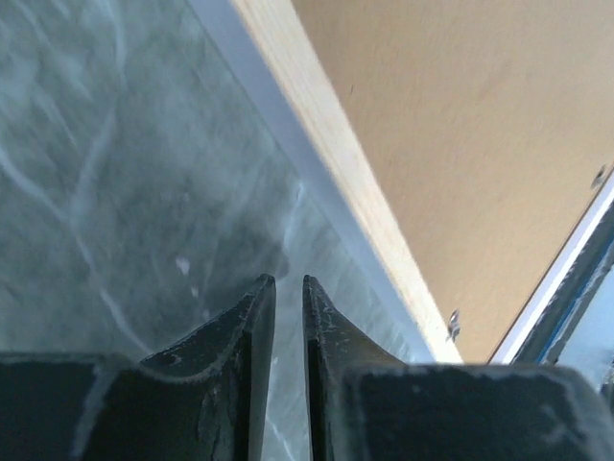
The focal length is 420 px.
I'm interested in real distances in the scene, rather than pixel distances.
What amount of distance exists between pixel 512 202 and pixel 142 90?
21.6 cm

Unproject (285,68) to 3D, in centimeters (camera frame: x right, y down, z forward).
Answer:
(-0.6, -4.2, 10.9)

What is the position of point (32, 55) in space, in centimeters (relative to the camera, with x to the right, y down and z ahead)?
(-6.0, -3.8, 8.9)

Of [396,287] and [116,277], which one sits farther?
[396,287]

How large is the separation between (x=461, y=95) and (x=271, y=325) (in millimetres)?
126

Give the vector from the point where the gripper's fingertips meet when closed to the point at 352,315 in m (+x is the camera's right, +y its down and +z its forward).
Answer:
(0.028, 0.021, 0.045)

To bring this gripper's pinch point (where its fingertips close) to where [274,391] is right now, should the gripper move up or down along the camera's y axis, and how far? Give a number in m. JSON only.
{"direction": "down", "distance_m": 0.050}

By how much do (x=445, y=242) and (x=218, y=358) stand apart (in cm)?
15.8

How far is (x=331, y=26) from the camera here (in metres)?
0.125

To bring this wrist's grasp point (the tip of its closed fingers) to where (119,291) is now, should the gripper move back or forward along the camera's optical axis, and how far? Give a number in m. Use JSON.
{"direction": "back", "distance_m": 0.031}

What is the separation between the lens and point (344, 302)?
7.36 inches

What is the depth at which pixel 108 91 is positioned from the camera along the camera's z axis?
10.1 cm

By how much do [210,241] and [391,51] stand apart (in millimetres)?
90

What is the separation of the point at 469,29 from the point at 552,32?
0.255 ft

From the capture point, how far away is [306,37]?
0.110 metres

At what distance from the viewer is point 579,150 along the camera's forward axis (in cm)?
28.9

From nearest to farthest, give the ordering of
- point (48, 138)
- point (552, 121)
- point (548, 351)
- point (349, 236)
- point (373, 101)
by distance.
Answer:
point (48, 138) → point (373, 101) → point (349, 236) → point (552, 121) → point (548, 351)

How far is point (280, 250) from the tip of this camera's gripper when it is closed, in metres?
0.012

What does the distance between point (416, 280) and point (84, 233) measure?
135mm

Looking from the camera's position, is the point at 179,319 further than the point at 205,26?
Yes

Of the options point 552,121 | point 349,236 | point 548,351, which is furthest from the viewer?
point 548,351

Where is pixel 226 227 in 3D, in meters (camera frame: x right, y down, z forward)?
(-0.026, -0.001, 0.135)

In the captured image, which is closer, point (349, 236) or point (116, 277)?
point (116, 277)

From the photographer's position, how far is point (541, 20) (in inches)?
8.00

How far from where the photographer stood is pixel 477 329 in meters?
0.267

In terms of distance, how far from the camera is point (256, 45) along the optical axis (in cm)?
10.3

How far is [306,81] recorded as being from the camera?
0.375 ft
